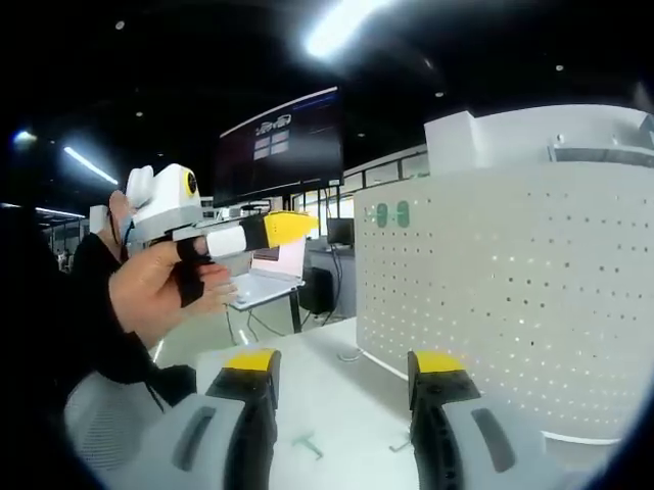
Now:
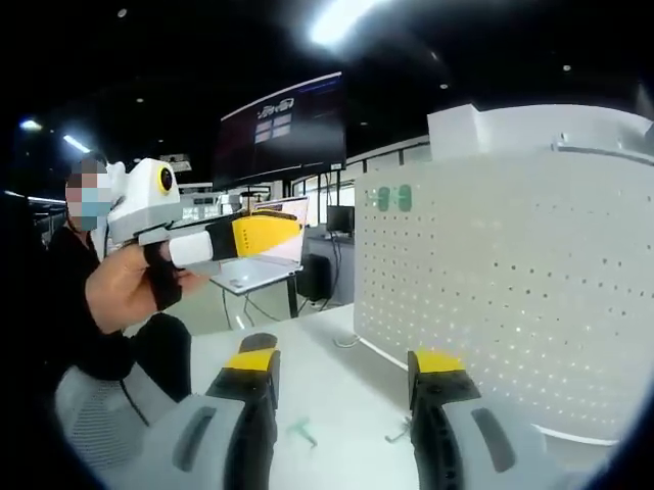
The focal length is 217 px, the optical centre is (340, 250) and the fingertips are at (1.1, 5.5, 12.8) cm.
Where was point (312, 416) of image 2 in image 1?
[317, 428]
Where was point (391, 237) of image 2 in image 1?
[391, 252]
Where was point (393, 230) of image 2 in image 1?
[392, 246]
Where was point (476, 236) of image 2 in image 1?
[474, 249]
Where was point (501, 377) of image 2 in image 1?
[502, 385]
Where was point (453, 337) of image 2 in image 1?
[453, 348]
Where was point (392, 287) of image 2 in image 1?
[393, 301]
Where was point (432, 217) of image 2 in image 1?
[430, 232]
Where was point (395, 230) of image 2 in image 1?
[394, 245]
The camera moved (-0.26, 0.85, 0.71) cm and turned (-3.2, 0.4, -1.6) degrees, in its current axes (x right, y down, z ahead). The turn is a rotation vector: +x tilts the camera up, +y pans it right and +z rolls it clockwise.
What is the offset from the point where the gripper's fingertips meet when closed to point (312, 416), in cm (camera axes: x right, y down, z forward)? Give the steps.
Match in image 1: (317, 428)
Lens distortion: too large to triangulate
Depth ≈ 25.0 cm
Right of the camera ≈ -4.1 cm
Down from the camera ≈ 24.7 cm
From the fingertips = (right, down, depth) − fingertips = (-4.1, 24.7, 25.0) − (1.1, 5.5, 12.8) = (-5.2, 19.2, 12.2) cm
Between the fingers? no
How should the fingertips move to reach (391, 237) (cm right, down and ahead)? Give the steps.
Match in image 1: (391, 252)
Lens distortion: small
Without the rotation = (391, 252) rotated by (3.2, -0.4, 1.6) degrees = (390, 241)
Disparity in y = 241 − 237 = 4 px, too small to triangulate
Depth ≈ 37.2 cm
Right of the camera ≈ 9.1 cm
Down from the camera ≈ -2.4 cm
From the fingertips = (right, down, depth) − fingertips = (9.1, -2.4, 37.2) − (1.1, 5.5, 12.8) = (8.0, -7.9, 24.4) cm
Between the fingers? no
